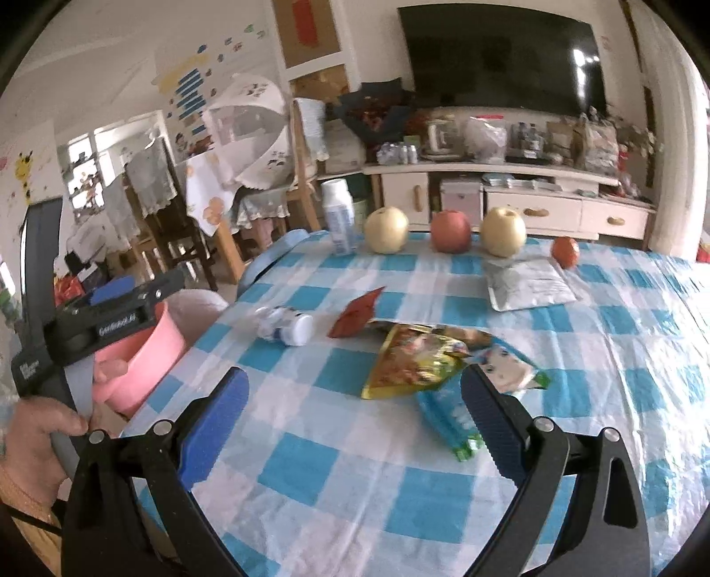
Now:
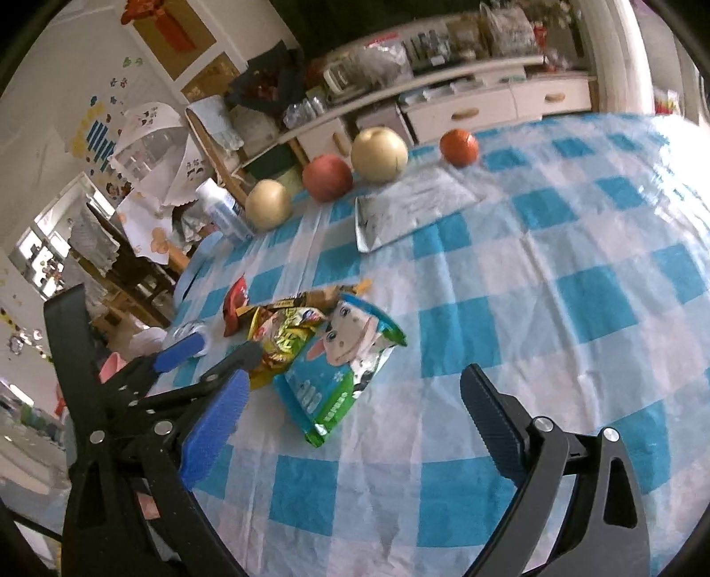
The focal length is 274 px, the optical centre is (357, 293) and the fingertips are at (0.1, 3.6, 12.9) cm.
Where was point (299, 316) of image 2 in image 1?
[451, 345]
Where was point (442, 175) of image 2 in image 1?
[553, 270]
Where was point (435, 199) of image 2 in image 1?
[552, 289]
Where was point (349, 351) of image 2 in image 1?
[509, 383]
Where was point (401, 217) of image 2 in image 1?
[527, 293]
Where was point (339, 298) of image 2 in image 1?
[492, 341]
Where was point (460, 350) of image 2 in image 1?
[568, 402]
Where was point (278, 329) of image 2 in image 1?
[436, 350]
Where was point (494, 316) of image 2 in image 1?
[588, 385]
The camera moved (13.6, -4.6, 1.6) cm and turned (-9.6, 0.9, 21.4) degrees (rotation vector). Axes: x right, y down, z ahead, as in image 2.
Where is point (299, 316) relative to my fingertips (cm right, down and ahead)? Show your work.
Same point in image 1: (451, 345)
Lens distortion: small
With the camera's turn undone = (451, 345) rotated by (9.6, -0.9, -21.4) degrees = (450, 263)
Shift in x = 450 - 299 = 151 px
Pixels from centre = 450 - 357 = 93 px
Depth = (focal length * move right - pixels from centre * move ahead) / shift = (274 * 13.6 - 93 * 1.6) / 151 = (3726.4 - 148.8) / 151 = 3577.6 / 151 = 23.7 cm
Right of the camera = (x - centre x) * depth / focal length = (299 - 357) * 23.7 / 274 = -5.0 cm
Down from the camera = (y - centre y) * depth / focal length = (316 - 293) * 23.7 / 274 = 2.0 cm
Offset = (right, down, depth) - fingertips = (-5.0, 2.0, 23.7) - (0.1, 3.6, 12.9) = (-5.1, -1.6, 10.8) cm
Would the fingertips close on that exact spot? no
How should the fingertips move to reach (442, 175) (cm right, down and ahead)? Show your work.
Same point in image 1: (553, 270)
Lens distortion: too large to triangulate
Depth by eye ≈ 28.6 cm
Right of the camera ≈ 9.9 cm
Down from the camera ≈ -13.7 cm
Offset = (right, down, depth) - fingertips = (9.9, -13.7, 28.6) - (0.1, 3.6, 12.9) = (9.8, -17.3, 15.7) cm
Would the fingertips close on that exact spot? no
